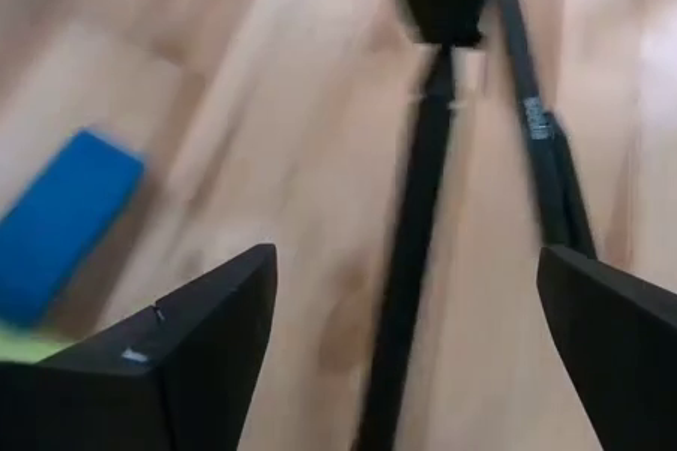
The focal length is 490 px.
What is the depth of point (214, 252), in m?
0.134
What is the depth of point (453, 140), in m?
0.178
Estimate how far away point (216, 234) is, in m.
0.136
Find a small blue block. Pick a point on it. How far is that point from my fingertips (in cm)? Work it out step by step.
Where the fingertips would meet: pixel (419, 270), depth ≈ 11.0 cm
Small blue block: pixel (50, 224), depth ≈ 11.8 cm
Forward = object depth - fingertip depth = 11.8 - 11.0 = 0.8 cm
Right of the fingertips ≈ -8.9 cm
Down from the fingertips ≈ -1.0 cm
Distance = √(forward² + right² + down²) = √(0.8² + (-8.9)² + (-1.0)²) = 9.0 cm
